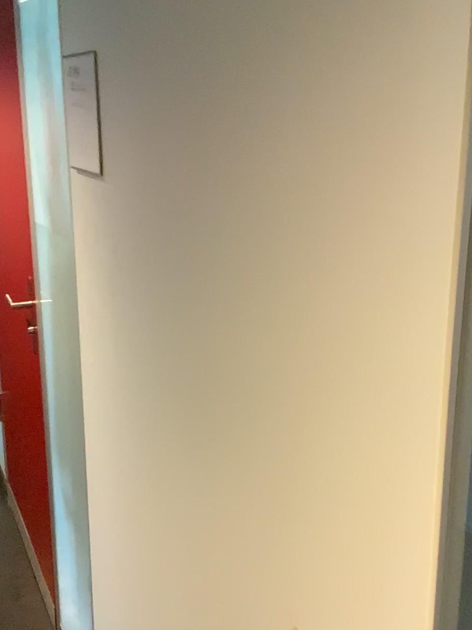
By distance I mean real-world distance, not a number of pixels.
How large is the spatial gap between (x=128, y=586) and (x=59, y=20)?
1.18m

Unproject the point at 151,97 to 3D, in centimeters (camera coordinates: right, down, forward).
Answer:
(-12, -31, 118)

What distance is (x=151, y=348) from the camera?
1320mm

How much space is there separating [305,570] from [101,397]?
87cm

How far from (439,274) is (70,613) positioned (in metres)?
2.03

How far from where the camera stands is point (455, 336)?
599 mm

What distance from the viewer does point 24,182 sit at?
239 cm

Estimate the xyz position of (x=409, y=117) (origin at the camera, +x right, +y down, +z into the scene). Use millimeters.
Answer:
(131, -150, 617)

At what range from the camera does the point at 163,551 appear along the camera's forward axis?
1.39 metres

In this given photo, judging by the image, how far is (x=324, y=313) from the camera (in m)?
0.78

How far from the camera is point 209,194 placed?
1008mm

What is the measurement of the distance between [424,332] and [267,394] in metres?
0.32

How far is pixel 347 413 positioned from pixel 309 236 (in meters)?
0.17

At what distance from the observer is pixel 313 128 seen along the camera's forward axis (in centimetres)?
76

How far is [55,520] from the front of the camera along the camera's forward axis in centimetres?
233

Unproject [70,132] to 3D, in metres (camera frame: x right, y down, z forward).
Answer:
(-0.34, -0.38, 1.70)

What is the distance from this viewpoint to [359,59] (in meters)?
0.67

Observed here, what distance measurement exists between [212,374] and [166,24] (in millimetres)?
469
